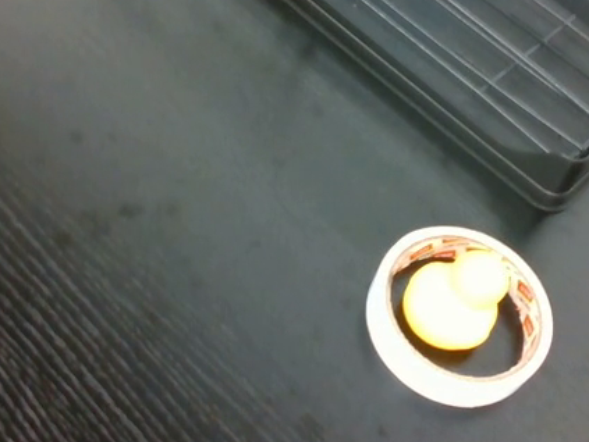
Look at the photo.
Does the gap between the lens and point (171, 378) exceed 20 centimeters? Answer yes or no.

Yes.

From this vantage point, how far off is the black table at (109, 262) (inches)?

Roughly 16.4 inches from the viewpoint.

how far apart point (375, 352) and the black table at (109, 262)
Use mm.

I'd say 136 millimeters.

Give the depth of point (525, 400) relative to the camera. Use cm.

41.3 centimeters.

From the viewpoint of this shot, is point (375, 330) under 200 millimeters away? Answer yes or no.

No.

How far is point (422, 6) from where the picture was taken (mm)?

Close to 543 millimeters.

